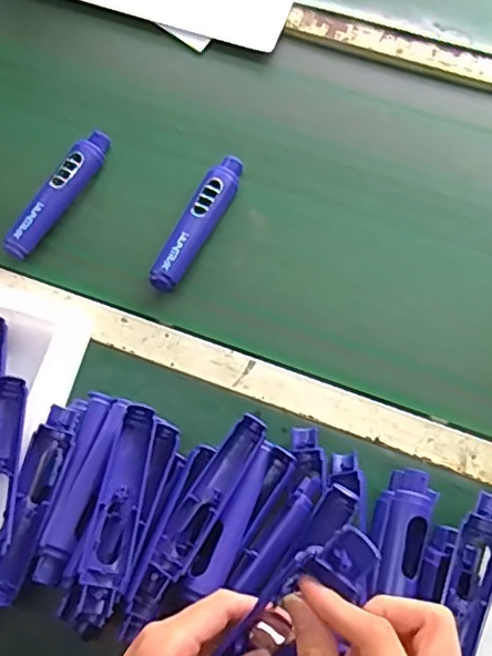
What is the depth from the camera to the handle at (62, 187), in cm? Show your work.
Edge pixels: (104, 134), (10, 255)
Actual size parallel to the image plane ≈ 16.9 cm
Apparent size = sqrt((104 - 10)^2 + (255 - 134)^2) = 153 px
Focal length ≈ 650 px
Depth = focal length * actual size / apparent size = 650 * 16.9 / 153 = 71.8 cm
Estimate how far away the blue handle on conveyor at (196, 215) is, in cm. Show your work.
Edge pixels: (237, 157), (158, 290)
Actual size parallel to the image plane ≈ 16.8 cm
Apparent size = sqrt((237 - 158)^2 + (290 - 157)^2) = 155 px
Depth = focal length * actual size / apparent size = 650 * 16.8 / 155 = 70.5 cm
